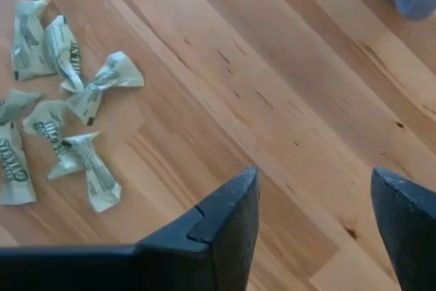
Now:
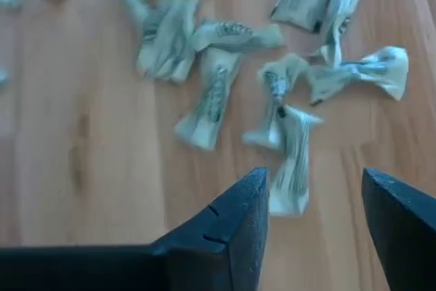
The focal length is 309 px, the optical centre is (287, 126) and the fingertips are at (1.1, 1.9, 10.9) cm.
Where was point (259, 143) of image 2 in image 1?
[63, 174]
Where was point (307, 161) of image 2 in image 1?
[102, 164]
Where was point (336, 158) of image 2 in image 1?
[128, 149]
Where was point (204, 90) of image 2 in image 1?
[1, 163]
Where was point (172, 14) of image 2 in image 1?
out of view
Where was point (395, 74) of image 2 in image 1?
[126, 71]
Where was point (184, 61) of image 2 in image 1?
out of view
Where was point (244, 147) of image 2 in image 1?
[58, 182]
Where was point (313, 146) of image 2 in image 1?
[106, 151]
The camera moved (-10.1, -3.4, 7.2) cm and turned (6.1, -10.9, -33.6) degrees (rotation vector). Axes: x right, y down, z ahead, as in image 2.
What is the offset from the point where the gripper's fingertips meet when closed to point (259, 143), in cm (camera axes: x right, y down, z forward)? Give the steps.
Same point in image 1: (63, 174)
Lens distortion: small
Corrected for the turn = (63, 174) rotated by (-6.1, 10.9, 33.6) degrees = (141, 96)
Shift in x = 141 − 259 = -118 px
Pixels from centre = 141 − 287 = -146 px
Depth = (focal length × move right − pixels from centre × move ahead) ÷ shift = (309 × (-10.1) − (-146) × 7.2) ÷ (-118) = (-3120.9 − (-1051.2)) ÷ (-118) = -2069.7 ÷ (-118) = 17.5 cm
Right of the camera = (x − centre x) × depth ÷ focal length = (259 − 287) × 17.5 ÷ 309 = -1.6 cm
Down from the camera = (y − centre y) × depth ÷ focal length = (143 − 126) × 17.5 ÷ 309 = 1.0 cm
From the fingertips = (right, down, depth) − fingertips = (-1.6, 1.0, 17.5) − (1.1, 1.9, 10.9) = (-2.7, -0.9, 6.6) cm
Between the fingers? no
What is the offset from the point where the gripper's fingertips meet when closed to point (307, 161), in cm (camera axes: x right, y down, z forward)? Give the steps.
Same point in image 1: (102, 164)
Lens distortion: small
Corrected for the turn = (102, 164) rotated by (-6.1, 10.9, 33.6) degrees = (172, 107)
Shift in x = 172 − 307 = -135 px
Pixels from centre = 172 − 287 = -115 px
Depth = (focal length × move right − pixels from centre × move ahead) ÷ shift = (309 × (-10.1) − (-115) × 7.2) ÷ (-135) = (-3120.9 − (-828)) ÷ (-135) = -2292.9 ÷ (-135) = 17.0 cm
Right of the camera = (x − centre x) × depth ÷ focal length = (307 − 287) × 17.0 ÷ 309 = 1.1 cm
Down from the camera = (y − centre y) × depth ÷ focal length = (161 − 126) × 17.0 ÷ 309 = 1.9 cm
From the fingertips = (right, down, depth) − fingertips = (1.1, 1.9, 17.0) − (1.1, 1.9, 10.9) = (0.0, 0.0, 6.1) cm
Between the fingers? no
